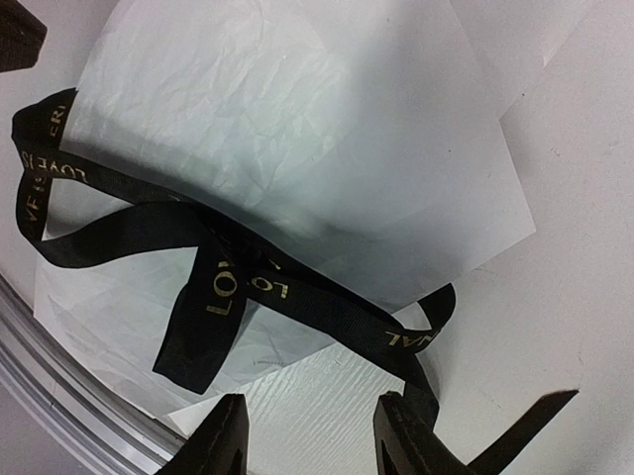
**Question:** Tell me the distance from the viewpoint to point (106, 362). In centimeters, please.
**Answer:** 16.3 cm

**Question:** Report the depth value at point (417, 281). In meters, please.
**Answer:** 0.157 m

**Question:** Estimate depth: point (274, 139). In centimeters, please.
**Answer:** 14.6 cm

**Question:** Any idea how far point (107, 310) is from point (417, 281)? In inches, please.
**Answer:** 6.5 in

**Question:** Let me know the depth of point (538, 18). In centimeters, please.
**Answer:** 15.9 cm

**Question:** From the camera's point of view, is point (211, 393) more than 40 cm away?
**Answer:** nope

